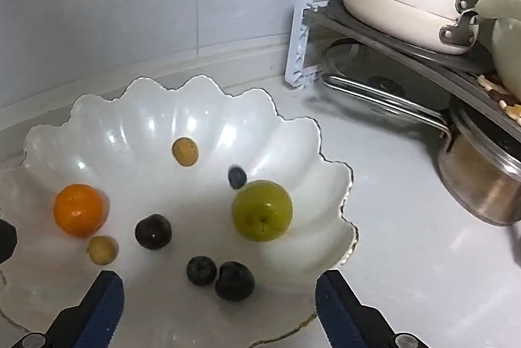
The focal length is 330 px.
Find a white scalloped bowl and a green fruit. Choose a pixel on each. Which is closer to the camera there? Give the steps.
White scalloped bowl: pixel (177, 330), depth: about 21.3 cm
Green fruit: pixel (261, 205), depth: about 24.3 cm
Compare the depths: 21.3 < 24.3
Answer: white scalloped bowl
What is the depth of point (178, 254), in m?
0.261
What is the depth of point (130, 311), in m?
0.225
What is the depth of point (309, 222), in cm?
25.4
